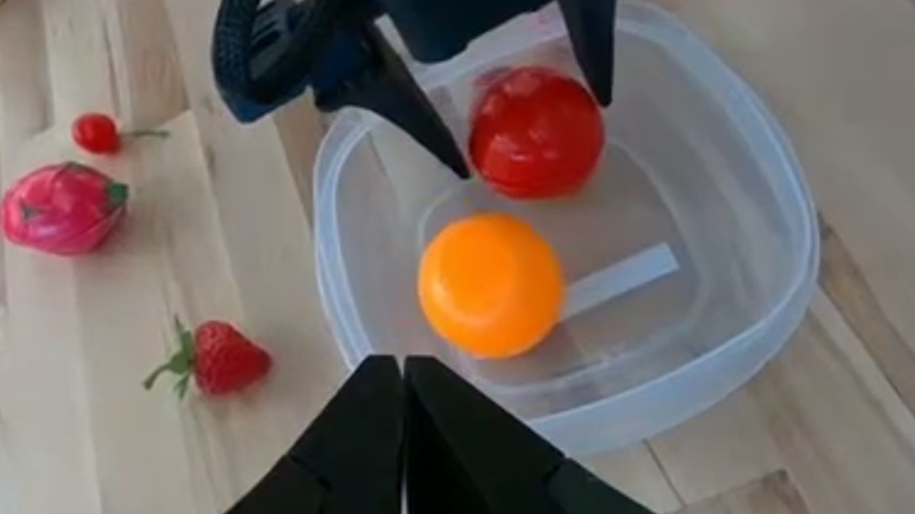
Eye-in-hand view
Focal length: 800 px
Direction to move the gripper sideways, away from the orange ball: left.
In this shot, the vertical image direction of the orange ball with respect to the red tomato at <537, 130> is down.
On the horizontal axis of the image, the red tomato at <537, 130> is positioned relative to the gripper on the right.
